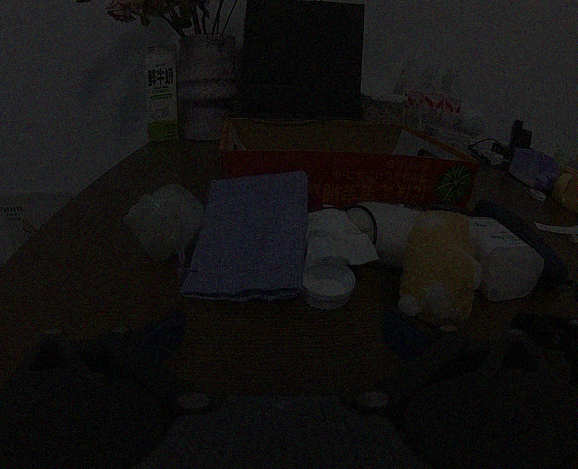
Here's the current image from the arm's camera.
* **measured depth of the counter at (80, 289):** 212 millimeters
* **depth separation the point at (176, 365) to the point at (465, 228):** 47 millimeters
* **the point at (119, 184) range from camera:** 417 millimeters
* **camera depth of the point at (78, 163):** 759 millimeters
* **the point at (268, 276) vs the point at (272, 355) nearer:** The point at (272, 355)
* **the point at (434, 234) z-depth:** 206 millimeters
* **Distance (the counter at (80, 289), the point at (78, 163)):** 764 millimeters
